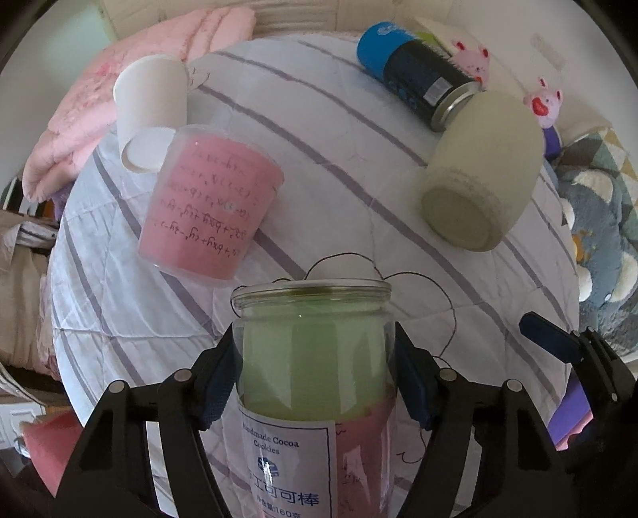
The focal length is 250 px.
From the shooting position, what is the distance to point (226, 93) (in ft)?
0.58

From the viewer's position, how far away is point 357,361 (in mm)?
73

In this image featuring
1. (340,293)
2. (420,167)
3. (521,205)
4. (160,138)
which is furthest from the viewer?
(420,167)

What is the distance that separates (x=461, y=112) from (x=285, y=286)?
0.16m

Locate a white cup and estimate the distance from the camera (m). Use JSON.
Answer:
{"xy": [151, 107], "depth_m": 0.113}

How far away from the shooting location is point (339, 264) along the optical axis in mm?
140

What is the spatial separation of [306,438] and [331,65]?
285 millimetres

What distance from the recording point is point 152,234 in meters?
0.09

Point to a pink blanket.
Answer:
[86, 99]

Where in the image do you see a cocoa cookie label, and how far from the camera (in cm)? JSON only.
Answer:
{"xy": [292, 458], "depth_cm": 5.9}

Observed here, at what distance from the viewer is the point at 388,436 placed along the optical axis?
7.2 centimetres

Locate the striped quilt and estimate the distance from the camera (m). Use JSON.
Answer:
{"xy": [319, 119], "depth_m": 0.169}

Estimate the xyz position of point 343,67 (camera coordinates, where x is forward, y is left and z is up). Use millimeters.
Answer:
(190, -31, 199)

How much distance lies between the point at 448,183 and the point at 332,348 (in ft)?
0.32

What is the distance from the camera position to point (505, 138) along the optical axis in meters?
0.10

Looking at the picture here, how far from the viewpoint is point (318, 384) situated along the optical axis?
0.07 meters

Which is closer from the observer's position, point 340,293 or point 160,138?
point 340,293

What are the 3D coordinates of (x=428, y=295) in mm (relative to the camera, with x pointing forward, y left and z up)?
(136, -69, -20)

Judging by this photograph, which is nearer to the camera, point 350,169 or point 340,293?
point 340,293

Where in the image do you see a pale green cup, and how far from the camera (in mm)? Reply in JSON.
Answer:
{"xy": [478, 179], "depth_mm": 96}

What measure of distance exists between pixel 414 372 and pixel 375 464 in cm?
3.8

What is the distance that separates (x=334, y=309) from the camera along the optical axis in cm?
7.6
